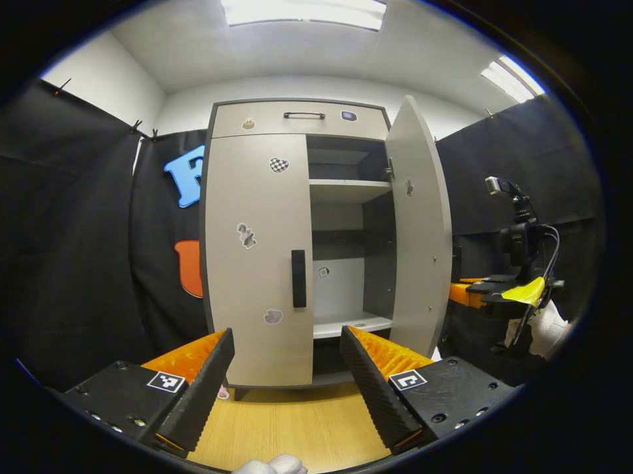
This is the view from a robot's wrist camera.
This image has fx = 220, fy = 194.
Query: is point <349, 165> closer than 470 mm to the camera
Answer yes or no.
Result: No
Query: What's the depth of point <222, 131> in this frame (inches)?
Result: 17.8 in from the camera.
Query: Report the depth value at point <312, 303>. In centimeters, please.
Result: About 48.3 cm from the camera.
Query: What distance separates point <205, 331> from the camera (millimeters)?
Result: Estimated at 810 mm.
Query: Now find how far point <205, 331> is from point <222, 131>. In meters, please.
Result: roughly 0.954 m
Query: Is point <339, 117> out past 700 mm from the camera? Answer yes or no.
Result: No
